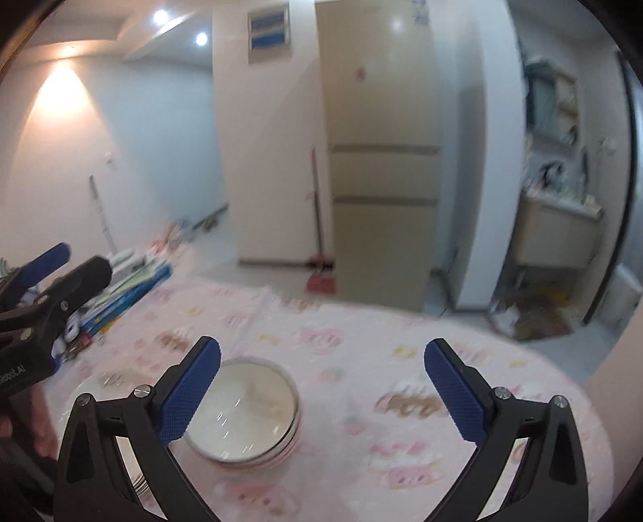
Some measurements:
What's the distance from my viewpoint to the spot at 295,167? Round it.
Answer:
Relative to the camera, the spot at 295,167 sits at a depth of 1.6 meters.
What's the distance from my viewpoint to the spot at 309,91? Round it.
Answer:
Relative to the camera, the spot at 309,91 sits at a depth of 1.3 meters.
What's the distance from my viewpoint to the spot at 271,220? Round it.
Answer:
Relative to the camera, the spot at 271,220 sits at a depth of 1.8 meters.
What's the distance from my viewpoint to the spot at 158,105? Round it.
Answer:
Relative to the camera, the spot at 158,105 sits at a depth of 2.0 meters.
What's the distance from my viewpoint to the spot at 210,108? Round it.
Answer:
Relative to the camera, the spot at 210,108 sits at a depth of 2.8 meters.
